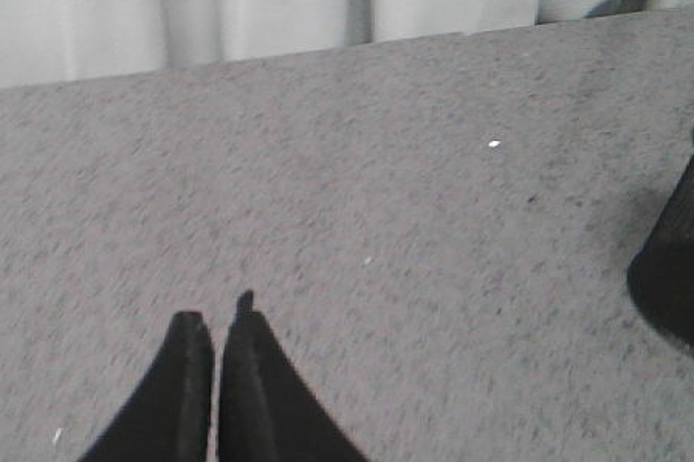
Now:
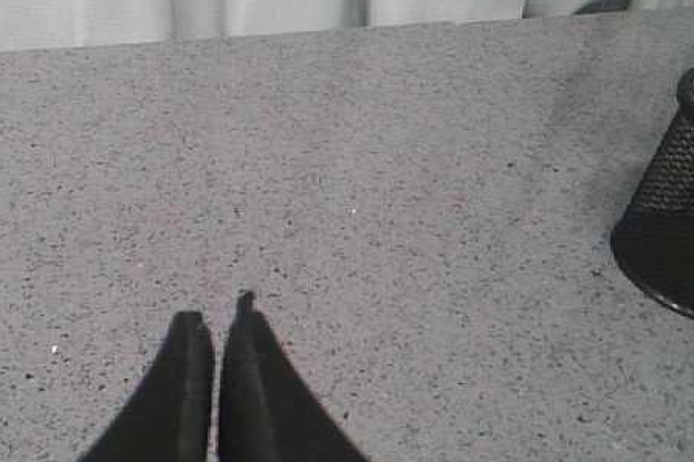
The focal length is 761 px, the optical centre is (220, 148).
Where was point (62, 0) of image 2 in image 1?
[52, 33]
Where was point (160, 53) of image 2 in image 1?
[156, 84]
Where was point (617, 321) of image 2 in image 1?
[651, 381]
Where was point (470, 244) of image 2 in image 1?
[492, 295]
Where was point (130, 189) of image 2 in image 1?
[131, 246]
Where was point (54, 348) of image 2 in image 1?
[56, 439]
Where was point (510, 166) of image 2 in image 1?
[530, 201]
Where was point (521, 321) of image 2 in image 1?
[549, 386]
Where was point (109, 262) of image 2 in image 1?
[110, 334]
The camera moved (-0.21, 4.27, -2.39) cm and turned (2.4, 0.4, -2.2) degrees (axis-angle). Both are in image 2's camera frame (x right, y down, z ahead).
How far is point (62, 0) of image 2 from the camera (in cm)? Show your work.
In image 1: (52, 33)
Lens distortion: small
With the camera's turn undone = (52, 33) rotated by (-2.4, -0.4, 2.2) degrees = (51, 59)
Disparity in y = 59 - 0 = 59 px
Pixels from centre = 59 - 148 = -89 px
Depth = (focal length * move down - pixels from centre * move ahead) / disparity = (761 * 4.27 - (-89) * (-2.39)) / 59 = (3249.47 - 212.71) / 59 = 3036.76 / 59 = 51.5 cm
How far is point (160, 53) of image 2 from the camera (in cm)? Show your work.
In image 1: (156, 84)
Lens distortion: small
With the camera's turn undone = (156, 84) rotated by (-2.4, -0.4, 2.2) degrees = (153, 113)
Disparity in y = 113 - 53 = 60 px
Pixels from centre = 113 - 148 = -35 px
Depth = (focal length * move down - pixels from centre * move ahead) / disparity = (761 * 4.27 - (-35) * (-2.39)) / 60 = (3249.47 - 83.65) / 60 = 3165.82 / 60 = 52.8 cm
